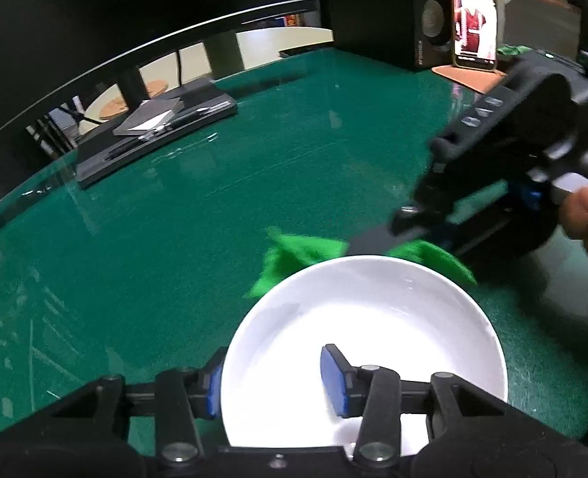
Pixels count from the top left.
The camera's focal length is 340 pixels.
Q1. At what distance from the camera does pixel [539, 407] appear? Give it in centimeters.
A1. That's 13.1 centimeters.

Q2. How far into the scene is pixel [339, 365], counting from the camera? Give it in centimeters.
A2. It's about 11.3 centimeters away.

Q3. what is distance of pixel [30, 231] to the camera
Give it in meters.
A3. 0.321 meters from the camera.

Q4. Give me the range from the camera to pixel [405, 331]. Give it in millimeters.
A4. Around 151 millimeters.

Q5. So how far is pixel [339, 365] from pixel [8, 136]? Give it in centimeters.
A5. Estimated: 44.5 centimeters.

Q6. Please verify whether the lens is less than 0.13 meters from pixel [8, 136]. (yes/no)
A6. no

